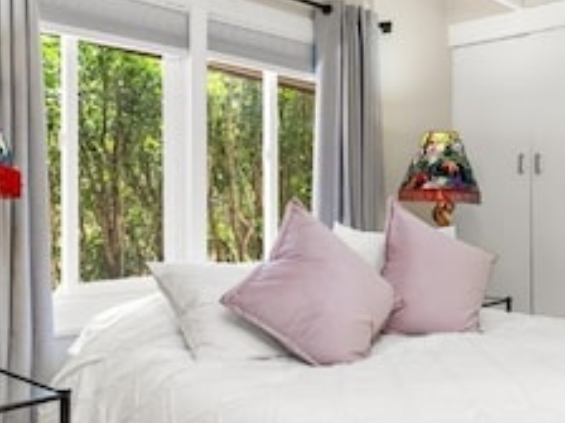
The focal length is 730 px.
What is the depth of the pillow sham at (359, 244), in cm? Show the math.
Edge pixels: (334, 224), (382, 268)
Real span ≈ 23.5 cm
Span in pixels = sqrt((382 - 334)^2 + (268 - 224)^2) = 65 px
Distance from the camera = focal length * real span / span in pixels = 730 * 23.5 / 65 = 263.9 cm
